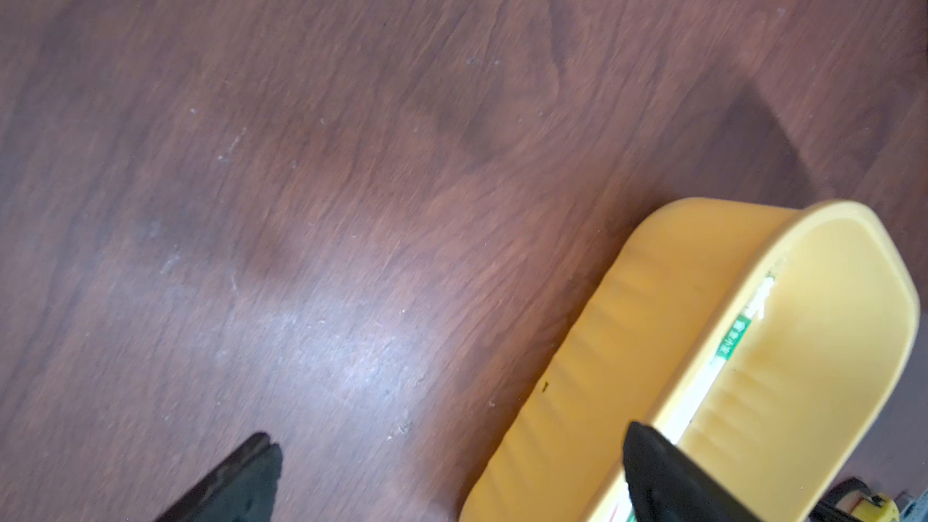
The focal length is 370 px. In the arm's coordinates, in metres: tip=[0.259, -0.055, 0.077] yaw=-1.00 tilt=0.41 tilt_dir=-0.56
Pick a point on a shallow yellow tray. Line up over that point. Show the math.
Shallow yellow tray: pixel (799, 392)
Spot straight below the gripper: (404, 313)
Offset right in the image ≈ 0.232 m
Offset up in the image ≈ -0.081 m
Image right, in the arm's axes = (cos(yaw), sin(yaw)) = (cos(-1.00), sin(-1.00)) = (0.540, -0.841)
Image up, in the arm's axes = (-sin(yaw), cos(yaw)) = (0.841, 0.540)
Move = offset right × image right + offset up × image up = 0.232 × (0.540, -0.841) + (-0.081) × (0.841, 0.540) = (0.057, -0.239) m
Goal = tip + move = (0.259, -0.055) + (0.057, -0.239) = (0.316, -0.294) m
Length of the move = √(0.057² + (-0.239)²) = 0.246 m
Lined up before moving (within 0.02 m)? 0.246 ≥ 0.02, so no
